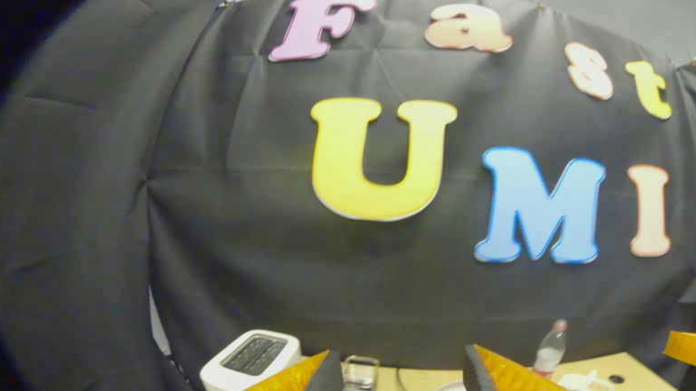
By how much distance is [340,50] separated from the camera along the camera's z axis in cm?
69.3

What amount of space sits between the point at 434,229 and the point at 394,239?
0.091 m

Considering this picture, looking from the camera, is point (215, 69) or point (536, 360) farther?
point (215, 69)

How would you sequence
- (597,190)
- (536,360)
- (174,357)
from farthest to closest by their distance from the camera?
(174,357) > (597,190) > (536,360)

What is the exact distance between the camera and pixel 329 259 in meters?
0.646

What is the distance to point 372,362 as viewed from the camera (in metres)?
0.633

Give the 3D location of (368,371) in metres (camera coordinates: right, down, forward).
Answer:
(0.031, 0.476, 0.570)

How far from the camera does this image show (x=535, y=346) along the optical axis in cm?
55.4

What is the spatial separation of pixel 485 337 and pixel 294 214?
1.935 ft

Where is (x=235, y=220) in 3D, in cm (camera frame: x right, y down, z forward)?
(-27.9, 6.2, 67.2)

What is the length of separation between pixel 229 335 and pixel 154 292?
1.050 feet

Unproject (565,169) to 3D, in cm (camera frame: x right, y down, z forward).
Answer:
(52.0, -8.9, 55.3)

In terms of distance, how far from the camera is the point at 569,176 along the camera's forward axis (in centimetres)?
54.6

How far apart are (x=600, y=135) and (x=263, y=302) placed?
105.2cm

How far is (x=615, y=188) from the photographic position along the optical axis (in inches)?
20.18

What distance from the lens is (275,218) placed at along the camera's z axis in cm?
65.8

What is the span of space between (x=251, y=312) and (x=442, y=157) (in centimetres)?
66.1

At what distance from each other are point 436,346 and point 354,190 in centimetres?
48.9

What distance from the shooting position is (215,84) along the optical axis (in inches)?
27.68

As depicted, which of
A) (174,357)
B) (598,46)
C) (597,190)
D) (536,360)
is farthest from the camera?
(174,357)

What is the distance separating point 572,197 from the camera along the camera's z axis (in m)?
0.537

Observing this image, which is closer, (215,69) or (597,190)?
(597,190)

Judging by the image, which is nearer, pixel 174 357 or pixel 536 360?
pixel 536 360
